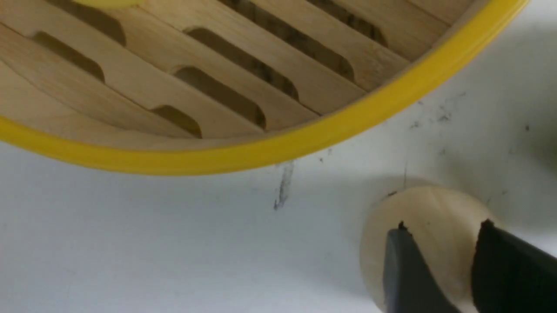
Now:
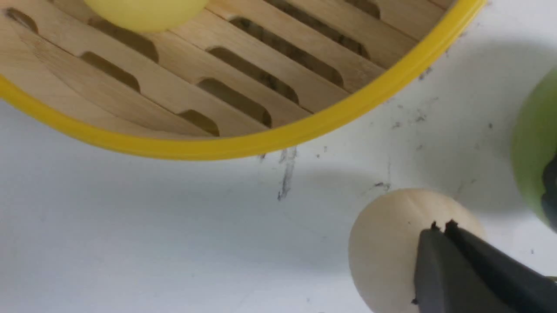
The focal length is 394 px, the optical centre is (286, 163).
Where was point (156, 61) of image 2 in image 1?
[124, 44]
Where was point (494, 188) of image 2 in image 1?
[528, 201]
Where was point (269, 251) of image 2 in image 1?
[262, 268]
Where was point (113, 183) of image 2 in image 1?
[82, 186]
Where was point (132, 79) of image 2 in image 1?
[95, 67]
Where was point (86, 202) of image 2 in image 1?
[52, 207]
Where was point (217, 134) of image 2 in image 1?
[200, 135]
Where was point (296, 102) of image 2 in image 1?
[296, 98]
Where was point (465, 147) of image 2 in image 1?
[496, 153]
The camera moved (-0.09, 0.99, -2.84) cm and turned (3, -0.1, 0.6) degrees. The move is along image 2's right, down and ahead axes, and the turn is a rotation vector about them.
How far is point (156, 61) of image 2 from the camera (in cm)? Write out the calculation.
Same point in image 1: (124, 44)
Lens distortion: small
Corrected for the turn = (124, 44) rotated by (-3, 0.1, -0.6) degrees = (126, 68)
Shift in x = 126 − 156 = -30 px
Pixels from centre = 126 − 286 = -160 px
Depth = (focal length × move right − pixels from centre × move ahead) ÷ shift = (394 × (-0.09) − (-160) × (-2.84)) ÷ (-30) = (-35.46 − 454.4) ÷ (-30) = -489.86 ÷ (-30) = 16.3 cm
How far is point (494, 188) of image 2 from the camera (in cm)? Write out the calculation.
Same point in image 1: (528, 201)
Lens distortion: small
Corrected for the turn = (528, 201) rotated by (-3, 0.1, -0.6) degrees = (531, 219)
Shift in x = 531 − 494 = 37 px
Pixels from centre = 531 − 286 = 245 px
Depth = (focal length × move right − pixels from centre × move ahead) ÷ shift = (394 × (-0.09) − 245 × (-2.84)) ÷ 37 = (-35.46 − (-695.8)) ÷ 37 = 660.34 ÷ 37 = 17.8 cm
